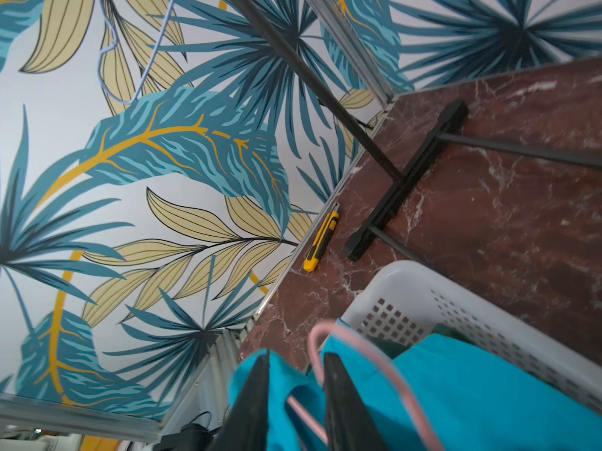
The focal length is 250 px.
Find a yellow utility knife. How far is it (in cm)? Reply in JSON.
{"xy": [323, 237], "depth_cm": 54.7}
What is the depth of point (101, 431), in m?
0.582
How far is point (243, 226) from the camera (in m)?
0.630
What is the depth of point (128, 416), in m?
0.632
